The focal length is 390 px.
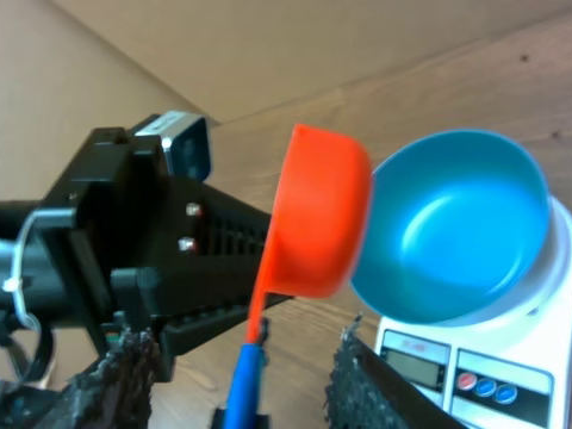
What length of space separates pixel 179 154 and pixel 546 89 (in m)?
0.393

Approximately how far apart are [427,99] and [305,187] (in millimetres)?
467

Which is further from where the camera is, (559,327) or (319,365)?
(319,365)

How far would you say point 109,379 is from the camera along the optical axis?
0.066 metres

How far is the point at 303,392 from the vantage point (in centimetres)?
45.5

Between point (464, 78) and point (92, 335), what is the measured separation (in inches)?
19.90

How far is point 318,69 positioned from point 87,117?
534 mm

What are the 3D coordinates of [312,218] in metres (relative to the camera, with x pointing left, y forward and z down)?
(-0.007, 0.113, 0.001)

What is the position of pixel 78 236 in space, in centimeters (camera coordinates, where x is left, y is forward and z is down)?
(6.5, 11.5, 0.7)

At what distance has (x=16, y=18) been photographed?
28.70 inches

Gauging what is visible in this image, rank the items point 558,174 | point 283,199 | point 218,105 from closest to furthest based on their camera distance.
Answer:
point 283,199 < point 558,174 < point 218,105

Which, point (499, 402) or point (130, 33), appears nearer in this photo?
point (499, 402)

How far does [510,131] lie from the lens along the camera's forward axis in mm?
419

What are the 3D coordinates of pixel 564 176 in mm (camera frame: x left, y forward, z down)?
(-245, 365, -33)

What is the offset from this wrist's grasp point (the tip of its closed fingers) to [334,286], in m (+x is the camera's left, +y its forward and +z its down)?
(-0.024, 0.029, -0.012)

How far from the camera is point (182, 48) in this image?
2.380 feet

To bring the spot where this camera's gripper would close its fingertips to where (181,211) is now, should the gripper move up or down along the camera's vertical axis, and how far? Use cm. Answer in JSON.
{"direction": "up", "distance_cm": 3.6}

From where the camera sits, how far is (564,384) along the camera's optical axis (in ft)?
0.933

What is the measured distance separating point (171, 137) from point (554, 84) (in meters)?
0.400

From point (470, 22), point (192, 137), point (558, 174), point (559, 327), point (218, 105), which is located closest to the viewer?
point (192, 137)

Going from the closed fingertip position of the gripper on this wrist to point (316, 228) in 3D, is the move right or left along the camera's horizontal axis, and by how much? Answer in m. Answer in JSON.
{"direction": "right", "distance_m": 0.018}

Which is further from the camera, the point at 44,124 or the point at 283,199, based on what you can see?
the point at 44,124

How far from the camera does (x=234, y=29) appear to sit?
62.9cm

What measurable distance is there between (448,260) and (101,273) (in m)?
0.318

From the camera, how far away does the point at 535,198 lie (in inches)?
12.11

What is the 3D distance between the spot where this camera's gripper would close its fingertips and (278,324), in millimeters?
455

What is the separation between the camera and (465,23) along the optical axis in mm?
487
